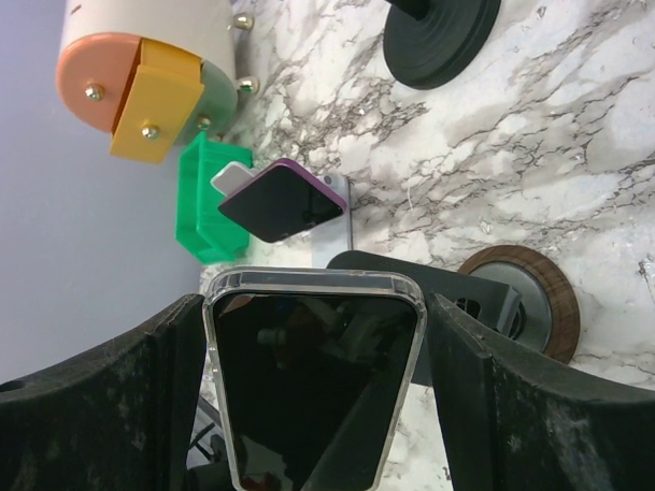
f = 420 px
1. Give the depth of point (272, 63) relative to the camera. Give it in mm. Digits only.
606
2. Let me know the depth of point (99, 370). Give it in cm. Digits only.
8.1
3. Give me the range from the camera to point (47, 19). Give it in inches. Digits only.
27.9
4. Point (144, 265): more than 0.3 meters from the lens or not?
Yep
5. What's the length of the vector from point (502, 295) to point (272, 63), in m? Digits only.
0.512
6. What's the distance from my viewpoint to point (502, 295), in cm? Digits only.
21.8
